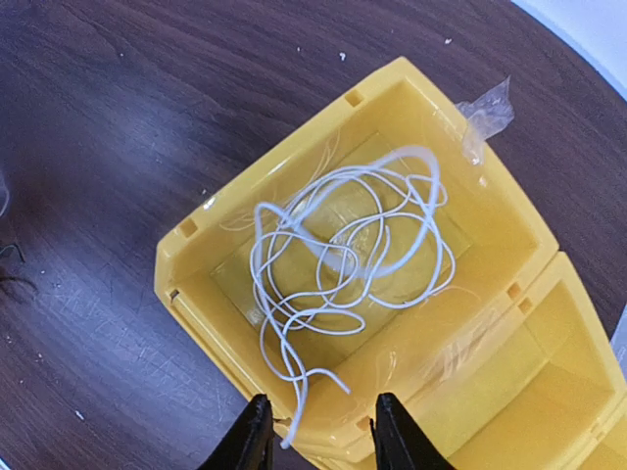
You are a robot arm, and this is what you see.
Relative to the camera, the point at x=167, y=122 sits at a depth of 21 centimetres.
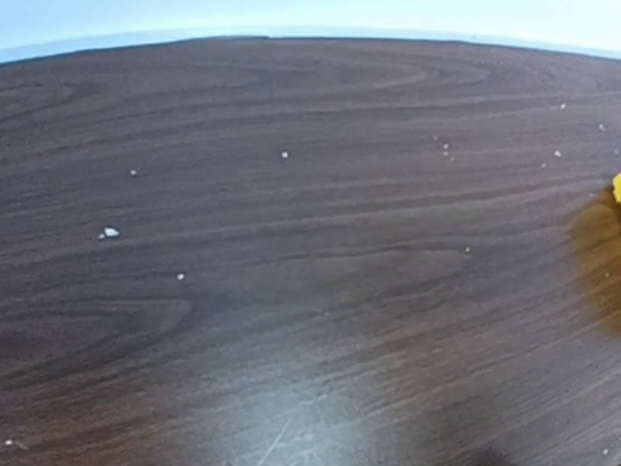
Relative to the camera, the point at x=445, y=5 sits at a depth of 49 centimetres.
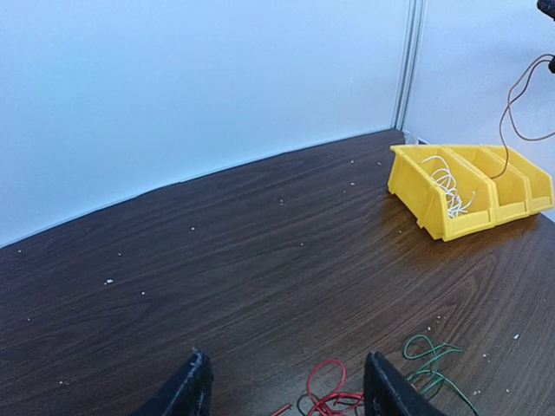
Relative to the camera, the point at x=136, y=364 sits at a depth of 24 centimetres.
